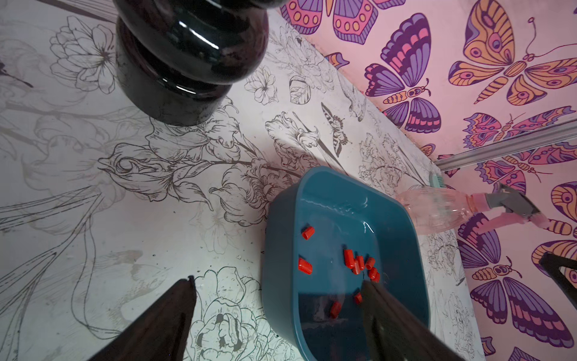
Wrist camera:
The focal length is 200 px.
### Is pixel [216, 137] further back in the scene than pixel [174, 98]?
Yes

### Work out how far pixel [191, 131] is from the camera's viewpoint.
8.2 inches

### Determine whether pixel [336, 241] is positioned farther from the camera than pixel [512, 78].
No

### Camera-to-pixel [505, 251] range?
22.7 inches

